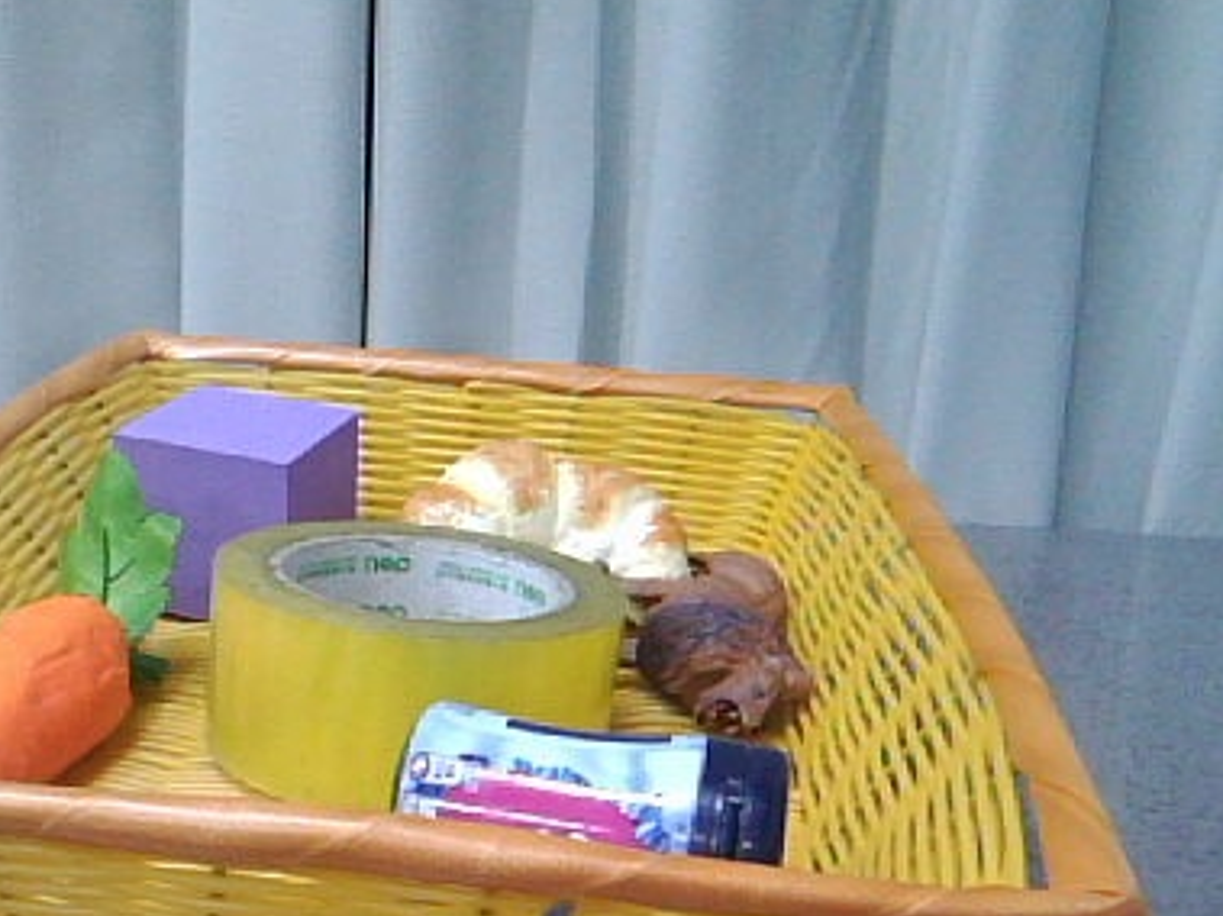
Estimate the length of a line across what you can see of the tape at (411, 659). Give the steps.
True size ~ 10.3 cm
Opposite edges: (211, 651), (613, 685)
Size in pixels = sqrt((613 - 211)**2 + (685 - 651)**2) = 403 px
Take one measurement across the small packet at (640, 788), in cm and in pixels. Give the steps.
True size ~ 7.7 cm
Opposite edges: (403, 759), (784, 806)
Size in pixels = sqrt((784 - 403)**2 + (806 - 759)**2) = 384 px
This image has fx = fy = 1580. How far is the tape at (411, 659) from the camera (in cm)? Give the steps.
Depth = focal length * true size / size in pixels = 1580 * 10.3 / 403 = 40.4 cm
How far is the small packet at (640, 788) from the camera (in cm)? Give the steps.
Depth = focal length * true size / size in pixels = 1580 * 7.7 / 384 = 31.7 cm
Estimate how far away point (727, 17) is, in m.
0.696
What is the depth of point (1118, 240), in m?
0.736
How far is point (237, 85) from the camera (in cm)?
72.0
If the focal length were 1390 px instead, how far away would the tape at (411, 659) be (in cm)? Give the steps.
Depth = focal length * true size / size in pixels = 1390 * 10.3 / 403 = 35.5 cm
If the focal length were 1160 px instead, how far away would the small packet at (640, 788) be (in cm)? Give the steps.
Depth = focal length * true size / size in pixels = 1160 * 7.7 / 384 = 23.3 cm
